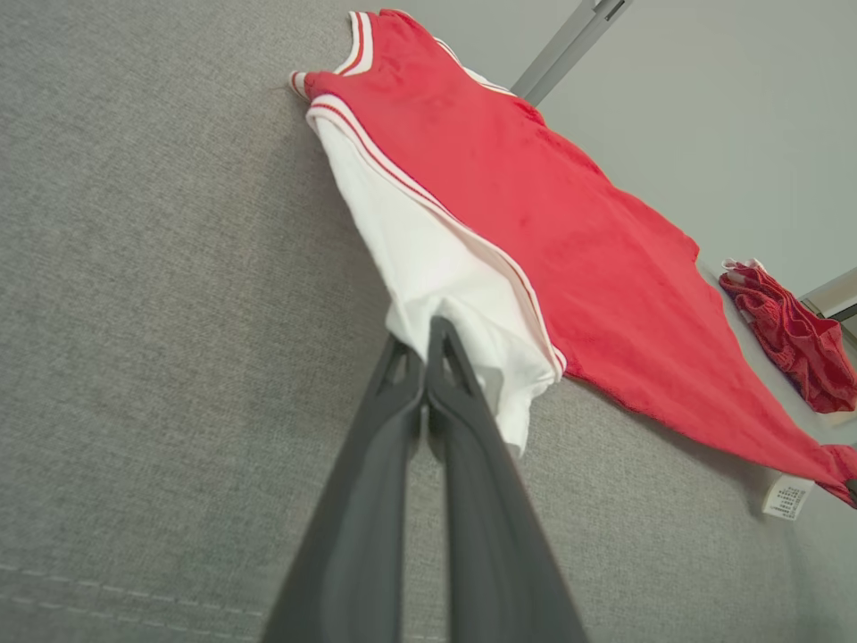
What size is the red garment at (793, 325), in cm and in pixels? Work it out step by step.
Actual size ≈ 18.7 cm
Opposite edges: (742, 263), (855, 402)
Size in the image = sqrt((855 - 742)^2 + (402 - 263)^2) = 179 px
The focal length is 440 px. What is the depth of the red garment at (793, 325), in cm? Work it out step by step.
Depth = focal length * actual size / size in the image = 440 * 18.7 / 179 = 46.0 cm
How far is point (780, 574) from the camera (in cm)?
26.6
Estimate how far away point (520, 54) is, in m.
0.685
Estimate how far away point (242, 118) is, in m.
0.185
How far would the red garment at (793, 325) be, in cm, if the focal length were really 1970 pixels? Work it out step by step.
Depth = focal length * actual size / size in the image = 1970 * 18.7 / 179 = 205.8 cm
